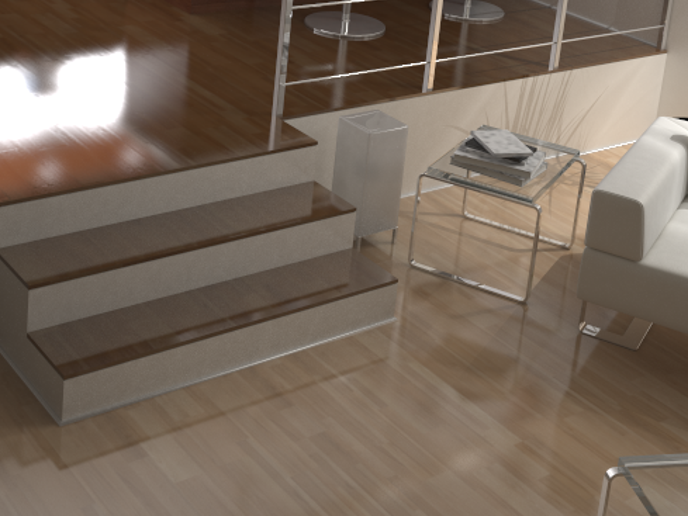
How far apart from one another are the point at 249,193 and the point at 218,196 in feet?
0.42

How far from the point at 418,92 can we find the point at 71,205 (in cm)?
169

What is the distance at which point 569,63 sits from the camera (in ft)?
18.3

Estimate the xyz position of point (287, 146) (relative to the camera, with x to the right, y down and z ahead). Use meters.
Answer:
(-0.20, -0.39, 4.37)

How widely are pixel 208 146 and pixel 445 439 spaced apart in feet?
4.22

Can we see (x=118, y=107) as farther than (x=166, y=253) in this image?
Yes

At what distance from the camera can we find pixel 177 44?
5.28 meters

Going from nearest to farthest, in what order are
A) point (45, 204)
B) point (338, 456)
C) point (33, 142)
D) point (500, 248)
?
point (338, 456) → point (45, 204) → point (33, 142) → point (500, 248)

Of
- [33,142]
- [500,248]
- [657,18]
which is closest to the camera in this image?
[33,142]

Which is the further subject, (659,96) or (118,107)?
(659,96)

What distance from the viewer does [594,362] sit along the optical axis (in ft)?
13.8

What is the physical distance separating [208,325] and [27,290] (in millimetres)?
553

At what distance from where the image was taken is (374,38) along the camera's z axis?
5641 mm

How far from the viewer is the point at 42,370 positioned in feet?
12.0

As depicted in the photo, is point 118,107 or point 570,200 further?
point 570,200

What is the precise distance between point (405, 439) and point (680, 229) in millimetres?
1223

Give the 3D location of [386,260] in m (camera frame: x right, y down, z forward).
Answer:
(0.15, 0.00, 4.69)

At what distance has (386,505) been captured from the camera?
11.4 ft

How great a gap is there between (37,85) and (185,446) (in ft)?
5.71

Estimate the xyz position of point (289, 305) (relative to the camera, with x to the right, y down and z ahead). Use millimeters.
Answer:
(-173, 142, 4010)

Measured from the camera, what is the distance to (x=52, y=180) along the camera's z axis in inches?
155

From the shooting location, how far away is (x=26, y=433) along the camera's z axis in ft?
11.7

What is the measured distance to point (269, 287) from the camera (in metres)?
4.10
